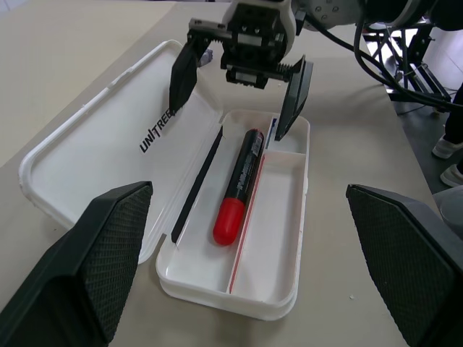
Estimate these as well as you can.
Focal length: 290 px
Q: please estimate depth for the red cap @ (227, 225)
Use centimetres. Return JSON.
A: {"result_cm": 20.3}
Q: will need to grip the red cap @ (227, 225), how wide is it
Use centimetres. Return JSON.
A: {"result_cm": 1.7}
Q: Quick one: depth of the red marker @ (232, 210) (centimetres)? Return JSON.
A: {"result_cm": 21.3}
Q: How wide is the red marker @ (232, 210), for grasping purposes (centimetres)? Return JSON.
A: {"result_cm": 2.0}
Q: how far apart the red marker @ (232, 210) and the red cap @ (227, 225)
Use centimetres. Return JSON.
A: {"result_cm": 1.5}
